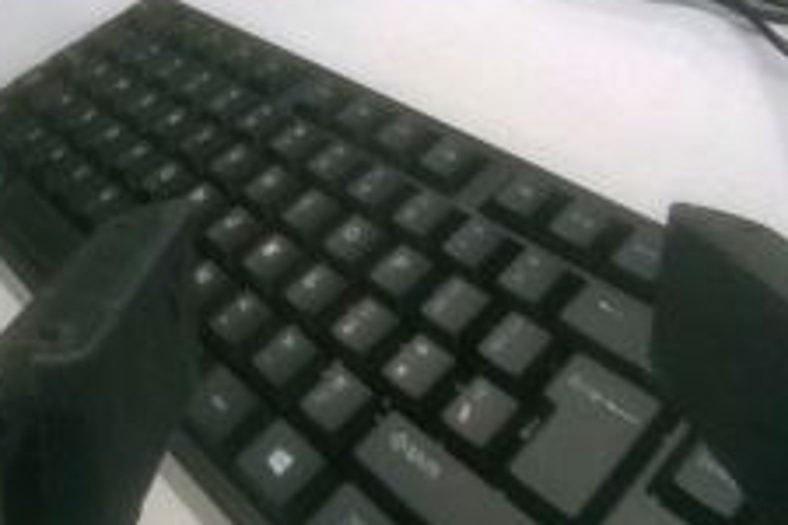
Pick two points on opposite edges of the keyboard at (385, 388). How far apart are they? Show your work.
Actual size ~ 12.6 cm
Edges: (235, 520), (604, 198)
Apparent size = sqrt((604 - 235)**2 + (520 - 198)**2) = 490 px
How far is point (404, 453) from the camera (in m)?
0.169
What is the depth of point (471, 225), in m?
0.210
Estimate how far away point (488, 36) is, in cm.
31.4
